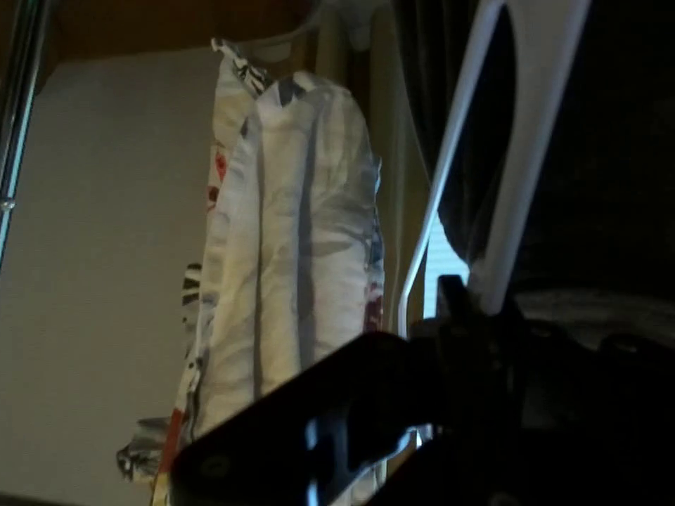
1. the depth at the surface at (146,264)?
Approximately 146 centimeters
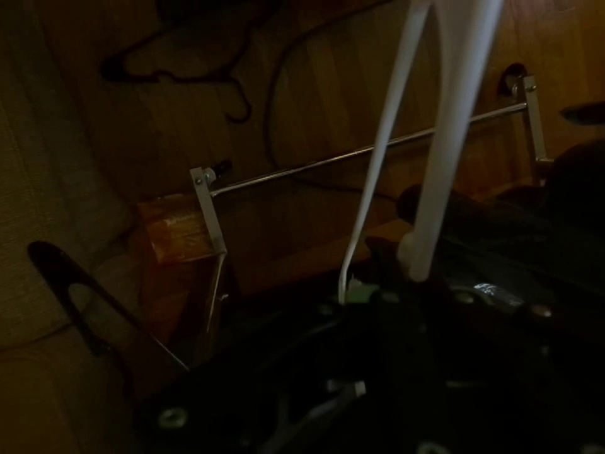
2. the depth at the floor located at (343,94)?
Approximately 100 centimeters
